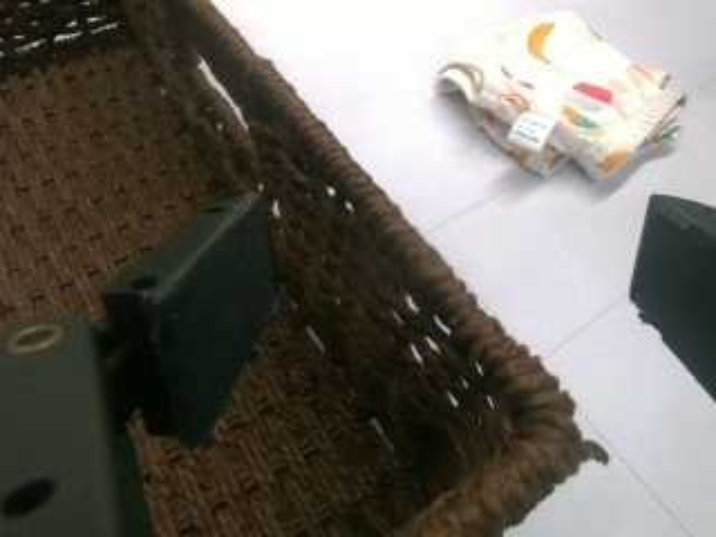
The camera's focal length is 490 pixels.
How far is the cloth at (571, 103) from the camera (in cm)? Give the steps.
Real span ≈ 14.2 cm
Opposite edges: (470, 40), (646, 151)
Span in the image = √((646 - 470)² + (151 - 40)²) = 208 px
Distance = focal length · real span / span in the image = 490 · 14.2 / 208 = 33.5 cm
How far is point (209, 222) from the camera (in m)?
0.088
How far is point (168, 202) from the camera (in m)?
0.257
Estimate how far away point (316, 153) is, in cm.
13.8
